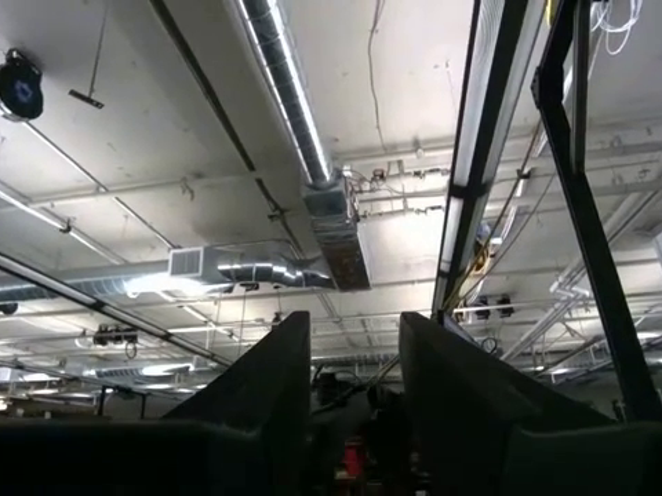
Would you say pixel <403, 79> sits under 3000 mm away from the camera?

yes

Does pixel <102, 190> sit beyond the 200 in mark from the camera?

no

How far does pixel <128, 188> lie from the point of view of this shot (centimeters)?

Its depth is about 241.2 cm.

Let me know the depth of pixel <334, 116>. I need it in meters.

1.938 m from the camera.

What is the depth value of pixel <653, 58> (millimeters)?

Its depth is about 1788 mm.

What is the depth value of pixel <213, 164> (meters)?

The depth is 2.279 m.

